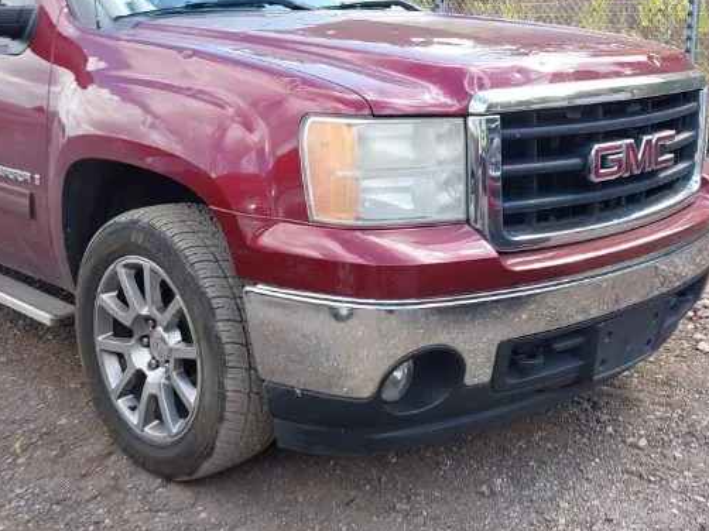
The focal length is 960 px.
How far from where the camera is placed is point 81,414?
347cm

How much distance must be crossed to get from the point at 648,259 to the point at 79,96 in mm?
1776

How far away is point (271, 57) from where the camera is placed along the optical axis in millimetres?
2580

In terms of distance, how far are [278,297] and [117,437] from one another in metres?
1.00

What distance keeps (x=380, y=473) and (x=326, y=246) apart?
1048 millimetres

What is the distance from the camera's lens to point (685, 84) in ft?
9.94

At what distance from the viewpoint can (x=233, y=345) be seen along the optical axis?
102 inches

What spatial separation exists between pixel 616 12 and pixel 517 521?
6.74 metres

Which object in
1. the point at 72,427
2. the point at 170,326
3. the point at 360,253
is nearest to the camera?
the point at 360,253

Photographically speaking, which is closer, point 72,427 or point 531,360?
point 531,360

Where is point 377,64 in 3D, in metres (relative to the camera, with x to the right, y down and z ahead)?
(0.06, -0.53, 2.51)

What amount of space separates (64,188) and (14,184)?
343 millimetres

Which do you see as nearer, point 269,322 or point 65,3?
point 269,322

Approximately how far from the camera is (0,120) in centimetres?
330

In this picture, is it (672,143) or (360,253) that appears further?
(672,143)

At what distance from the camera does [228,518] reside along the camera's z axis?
2.83 m

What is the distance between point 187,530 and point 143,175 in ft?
3.58

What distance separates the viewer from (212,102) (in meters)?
2.55

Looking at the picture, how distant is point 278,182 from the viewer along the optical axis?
240 cm

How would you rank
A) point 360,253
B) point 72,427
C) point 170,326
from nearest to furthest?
point 360,253 → point 170,326 → point 72,427

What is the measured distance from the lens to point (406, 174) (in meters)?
2.37

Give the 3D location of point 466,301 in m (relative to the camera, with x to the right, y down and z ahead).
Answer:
(0.27, 0.09, 2.38)

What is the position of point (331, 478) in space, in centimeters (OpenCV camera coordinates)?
(-8, 67, 306)
